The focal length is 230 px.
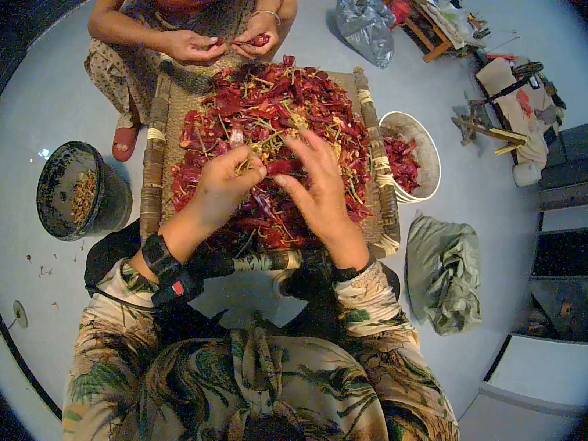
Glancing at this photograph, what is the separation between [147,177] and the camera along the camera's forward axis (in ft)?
1.133

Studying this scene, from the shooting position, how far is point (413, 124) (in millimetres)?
651

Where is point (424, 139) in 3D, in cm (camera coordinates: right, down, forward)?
(46.0, -28.8, 66.8)

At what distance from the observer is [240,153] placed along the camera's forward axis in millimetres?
270

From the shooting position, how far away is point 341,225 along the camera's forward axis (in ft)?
1.011

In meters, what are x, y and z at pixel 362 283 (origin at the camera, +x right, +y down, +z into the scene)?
(0.102, 0.095, 0.319)

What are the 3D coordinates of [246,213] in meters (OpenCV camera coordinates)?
(-0.093, -0.013, 0.436)

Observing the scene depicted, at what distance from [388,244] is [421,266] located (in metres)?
0.509

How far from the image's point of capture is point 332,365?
0.755ft

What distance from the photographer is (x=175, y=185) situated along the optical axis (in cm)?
39.7

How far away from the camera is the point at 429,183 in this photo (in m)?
0.694

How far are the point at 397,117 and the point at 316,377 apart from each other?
772mm

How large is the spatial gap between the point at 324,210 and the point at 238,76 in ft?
1.509

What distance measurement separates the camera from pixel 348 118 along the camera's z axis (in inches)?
19.72

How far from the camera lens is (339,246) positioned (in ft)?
1.025
